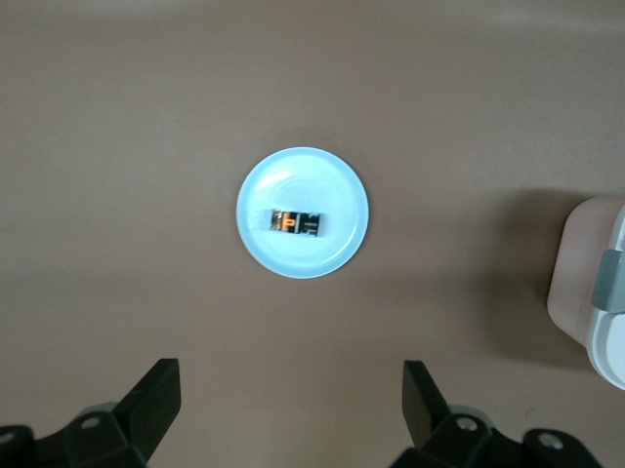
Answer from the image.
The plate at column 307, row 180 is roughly 187 millimetres across.
